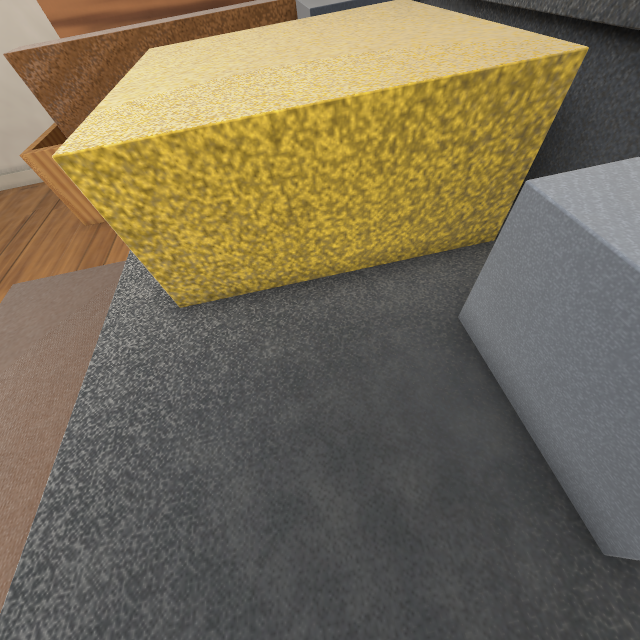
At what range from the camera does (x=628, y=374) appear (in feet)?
0.554

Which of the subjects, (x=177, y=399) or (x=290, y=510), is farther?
(x=177, y=399)

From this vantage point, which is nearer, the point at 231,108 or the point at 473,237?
the point at 231,108

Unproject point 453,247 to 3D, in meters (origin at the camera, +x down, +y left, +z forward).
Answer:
(-0.112, -0.206, 0.425)

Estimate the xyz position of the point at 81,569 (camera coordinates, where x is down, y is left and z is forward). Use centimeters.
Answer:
(22.5, 21.5, 24.7)

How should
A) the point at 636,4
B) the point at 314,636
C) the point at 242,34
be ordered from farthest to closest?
the point at 242,34 > the point at 636,4 > the point at 314,636

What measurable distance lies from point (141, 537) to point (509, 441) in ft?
1.186

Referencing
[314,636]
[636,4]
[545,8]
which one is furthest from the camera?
[545,8]

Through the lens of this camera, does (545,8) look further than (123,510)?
Yes

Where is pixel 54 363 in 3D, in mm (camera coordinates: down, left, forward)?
(159, 969, 1002)

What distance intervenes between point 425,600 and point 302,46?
0.634 metres

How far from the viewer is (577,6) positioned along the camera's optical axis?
12.09 inches

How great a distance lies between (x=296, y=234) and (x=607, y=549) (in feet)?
1.333

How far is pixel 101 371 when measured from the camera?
0.370 metres

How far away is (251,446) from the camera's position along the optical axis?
0.958 feet

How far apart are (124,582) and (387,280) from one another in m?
0.428

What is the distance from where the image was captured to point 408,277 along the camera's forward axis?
40.6 cm

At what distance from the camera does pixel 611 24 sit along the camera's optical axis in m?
0.282

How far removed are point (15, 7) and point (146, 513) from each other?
2535mm

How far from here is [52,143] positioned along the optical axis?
1.415 m

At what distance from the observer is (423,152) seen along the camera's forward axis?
0.301m

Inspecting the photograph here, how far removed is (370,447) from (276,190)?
292 millimetres

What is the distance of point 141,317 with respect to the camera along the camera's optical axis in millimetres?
419
